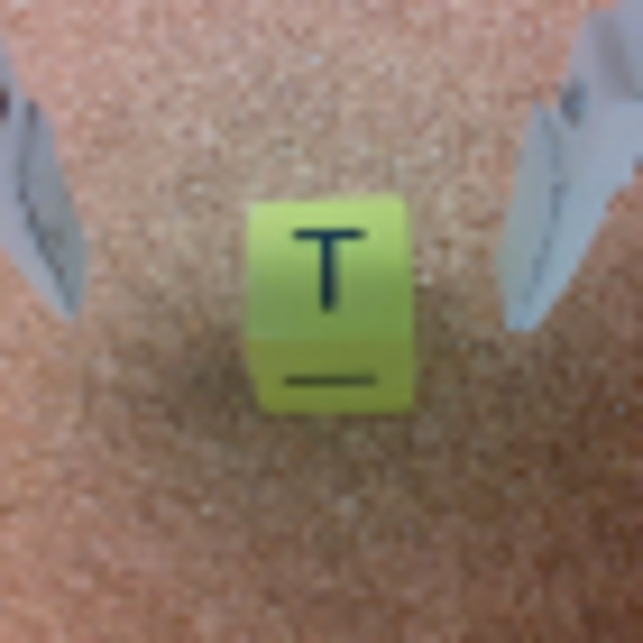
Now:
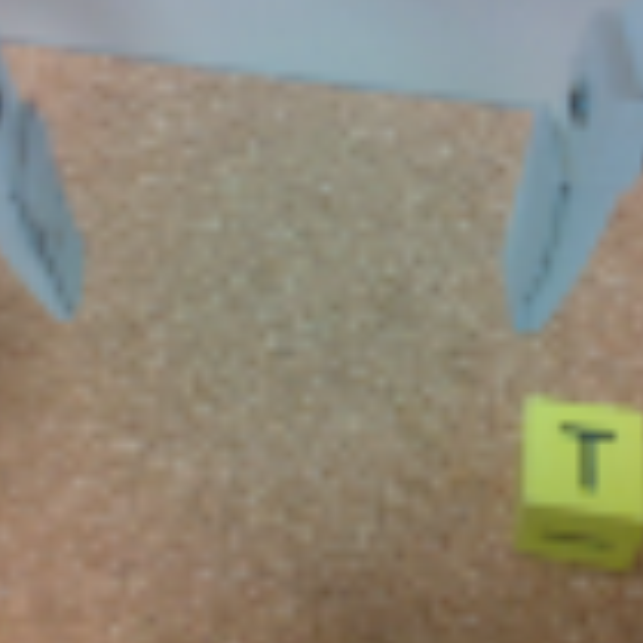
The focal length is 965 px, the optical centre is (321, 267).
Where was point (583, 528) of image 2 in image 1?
[333, 360]
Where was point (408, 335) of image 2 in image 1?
[124, 168]
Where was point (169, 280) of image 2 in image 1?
out of view
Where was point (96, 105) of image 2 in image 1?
out of view
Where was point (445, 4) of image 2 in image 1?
out of view
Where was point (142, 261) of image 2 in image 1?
out of view
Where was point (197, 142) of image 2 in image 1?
out of view
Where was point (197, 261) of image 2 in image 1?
out of view
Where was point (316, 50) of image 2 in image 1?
out of view
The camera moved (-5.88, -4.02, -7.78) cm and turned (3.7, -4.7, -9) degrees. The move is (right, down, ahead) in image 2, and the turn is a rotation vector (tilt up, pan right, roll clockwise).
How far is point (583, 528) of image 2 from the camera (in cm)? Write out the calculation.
Same point in image 1: (333, 360)
Lens distortion: small
Without the rotation = (333, 360) rotated by (-3.7, 4.7, 9) degrees = (393, 431)
Parallax in x = 393 - 583 = -190 px
Pixels from centre = 393 - 321 = 72 px
Depth = (focal length * move right - pixels from centre * move ahead) / parallax = (965 * (-5.88) - 72 * (-7.78)) / (-190) = (-5674.2 - (-560.16)) / (-190) = -5114.04 / (-190) = 26.9 cm
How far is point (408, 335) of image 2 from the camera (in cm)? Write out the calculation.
Same point in image 1: (124, 168)
Lens distortion: small
Without the rotation = (124, 168) rotated by (-3.7, 4.7, 9) degrees = (218, 208)
Parallax in x = 218 - 408 = -190 px
Pixels from centre = 218 - 321 = -103 px
Depth = (focal length * move right - pixels from centre * move ahead) / parallax = (965 * (-5.88) - (-103) * (-7.78)) / (-190) = (-5674.2 - 801.34) / (-190) = -6475.54 / (-190) = 34.1 cm
